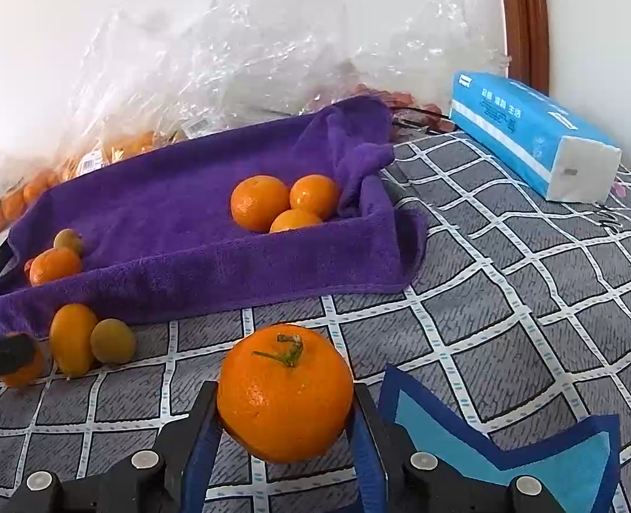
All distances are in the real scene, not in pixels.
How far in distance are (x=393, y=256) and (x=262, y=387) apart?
10.5 centimetres

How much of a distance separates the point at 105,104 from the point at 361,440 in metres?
0.478

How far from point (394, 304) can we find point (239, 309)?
80 millimetres

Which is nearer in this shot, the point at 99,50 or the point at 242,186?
the point at 242,186

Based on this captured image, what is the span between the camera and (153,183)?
1.097 feet

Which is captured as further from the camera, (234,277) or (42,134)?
(42,134)

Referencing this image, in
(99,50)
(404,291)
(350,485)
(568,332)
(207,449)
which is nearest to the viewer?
(207,449)

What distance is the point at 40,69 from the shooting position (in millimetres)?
375

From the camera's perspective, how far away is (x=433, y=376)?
13.7 cm

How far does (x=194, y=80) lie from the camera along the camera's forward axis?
363 millimetres

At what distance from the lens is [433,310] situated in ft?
0.537

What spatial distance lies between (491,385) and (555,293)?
0.069 meters

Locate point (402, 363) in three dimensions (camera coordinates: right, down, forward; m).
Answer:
(0.038, 0.045, 0.146)

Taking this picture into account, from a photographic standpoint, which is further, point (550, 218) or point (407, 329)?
point (550, 218)

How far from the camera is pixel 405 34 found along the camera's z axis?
406 millimetres

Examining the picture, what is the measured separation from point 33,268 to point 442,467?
26.5cm

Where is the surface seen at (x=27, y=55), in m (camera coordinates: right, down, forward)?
(-0.421, -0.331, 0.354)

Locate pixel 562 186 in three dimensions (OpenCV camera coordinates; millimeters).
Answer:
(182, -57, 216)

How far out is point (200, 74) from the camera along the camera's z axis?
356 millimetres

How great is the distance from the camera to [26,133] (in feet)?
1.386

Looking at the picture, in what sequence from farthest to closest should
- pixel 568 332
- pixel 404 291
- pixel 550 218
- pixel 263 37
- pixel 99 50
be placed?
pixel 99 50 > pixel 263 37 > pixel 550 218 > pixel 404 291 > pixel 568 332

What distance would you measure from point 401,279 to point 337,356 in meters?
0.084

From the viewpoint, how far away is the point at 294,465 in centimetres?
11.6
